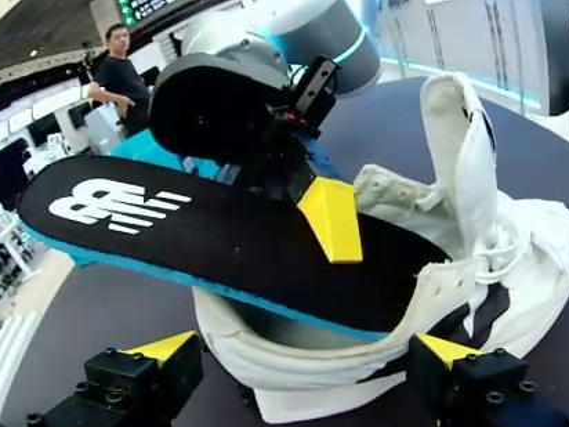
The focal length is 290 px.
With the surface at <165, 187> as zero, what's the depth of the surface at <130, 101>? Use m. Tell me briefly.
Roughly 1.73 metres farther from the camera.

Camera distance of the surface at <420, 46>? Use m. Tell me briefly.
3.99 metres or so.

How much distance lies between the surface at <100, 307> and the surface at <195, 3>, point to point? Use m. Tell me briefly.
Around 7.25 metres.

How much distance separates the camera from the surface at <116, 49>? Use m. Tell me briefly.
1.68 metres or so.

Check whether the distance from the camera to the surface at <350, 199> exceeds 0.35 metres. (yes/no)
No.

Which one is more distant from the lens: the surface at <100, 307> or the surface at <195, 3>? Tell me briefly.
Probably the surface at <195, 3>.

